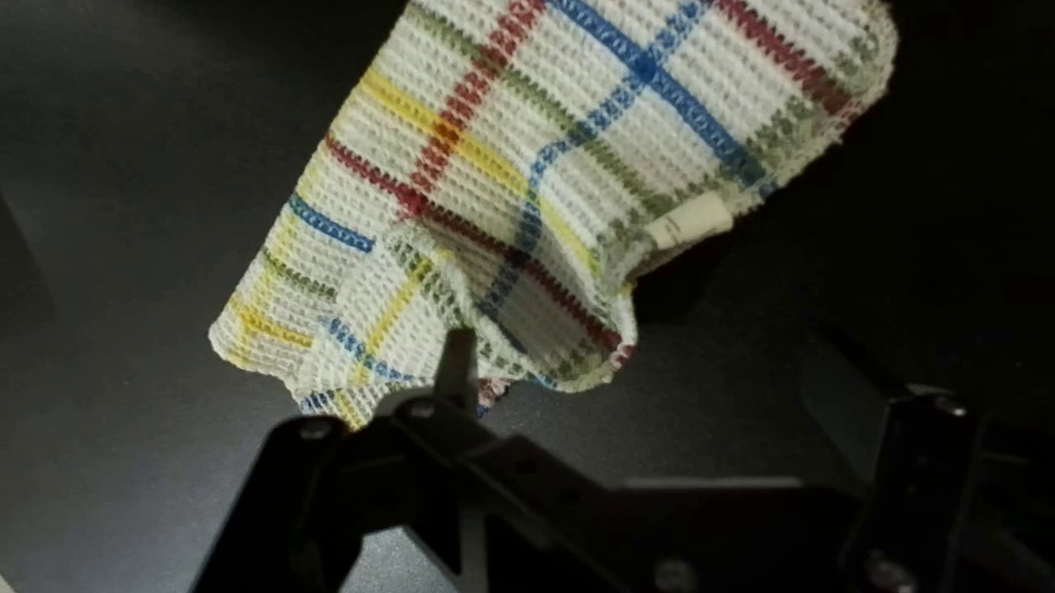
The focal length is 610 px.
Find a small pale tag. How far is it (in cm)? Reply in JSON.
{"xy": [697, 221], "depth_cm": 17.1}
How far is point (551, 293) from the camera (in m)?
0.198
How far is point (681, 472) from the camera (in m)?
0.217
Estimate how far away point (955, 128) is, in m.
0.170
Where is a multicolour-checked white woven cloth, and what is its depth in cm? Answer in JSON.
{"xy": [547, 120], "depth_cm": 18.7}
